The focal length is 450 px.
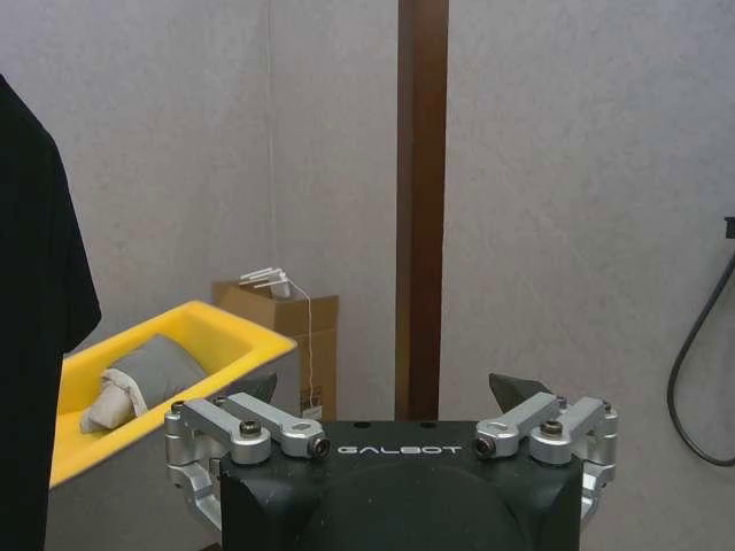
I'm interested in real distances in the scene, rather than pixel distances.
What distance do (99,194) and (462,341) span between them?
58.98 inches

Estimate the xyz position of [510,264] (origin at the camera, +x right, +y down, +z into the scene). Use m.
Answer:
(0.365, -0.036, 1.110)

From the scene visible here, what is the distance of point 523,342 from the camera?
3.801 ft

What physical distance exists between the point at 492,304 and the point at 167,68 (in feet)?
5.213

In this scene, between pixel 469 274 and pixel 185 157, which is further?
pixel 185 157

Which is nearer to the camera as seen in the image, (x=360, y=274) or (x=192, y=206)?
(x=360, y=274)

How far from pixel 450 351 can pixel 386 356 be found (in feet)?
0.704

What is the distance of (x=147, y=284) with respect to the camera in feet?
6.065

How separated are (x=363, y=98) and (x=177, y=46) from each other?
993 millimetres

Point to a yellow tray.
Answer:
[172,380]

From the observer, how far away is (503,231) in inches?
43.64

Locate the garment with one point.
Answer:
[40,333]

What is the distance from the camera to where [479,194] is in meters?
1.158

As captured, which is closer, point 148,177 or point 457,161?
point 457,161

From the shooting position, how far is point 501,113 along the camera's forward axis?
1.098 meters

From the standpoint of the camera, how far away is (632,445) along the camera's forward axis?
995mm

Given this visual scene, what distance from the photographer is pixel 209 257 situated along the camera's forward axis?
197.2 cm

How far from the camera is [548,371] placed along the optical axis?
3.693 ft

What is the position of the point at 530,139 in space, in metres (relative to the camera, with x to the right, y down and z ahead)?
(0.389, -0.326, 1.042)
